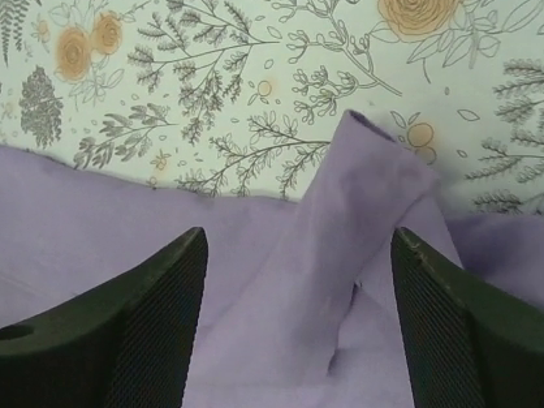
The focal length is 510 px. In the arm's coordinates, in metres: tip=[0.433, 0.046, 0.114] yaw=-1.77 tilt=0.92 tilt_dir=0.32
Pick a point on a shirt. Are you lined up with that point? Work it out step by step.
Shirt: at (361, 183)
Spot straight below the gripper: (404, 202)
Gap right in the picture ≈ -0.016 m
Gap up in the picture ≈ 0.008 m
Picture right, in the arm's axes = (cos(yaw), sin(yaw)) = (cos(-1.77), sin(-1.77)) = (-0.198, -0.980)
Picture up, in the arm's axes = (-sin(yaw), cos(yaw)) = (0.980, -0.198)
Move = gap right * picture right + gap up * picture up = -0.016 * (-0.198, -0.980) + 0.008 * (0.980, -0.198) = (0.011, 0.014) m
New position = tip + move = (0.433, 0.046) + (0.011, 0.014) = (0.444, 0.060) m
Length of the move = sqrt(0.011^2 + 0.014^2) = 0.018 m
Lined up (within 0.02 m)? 0.018 < 0.02, so yes
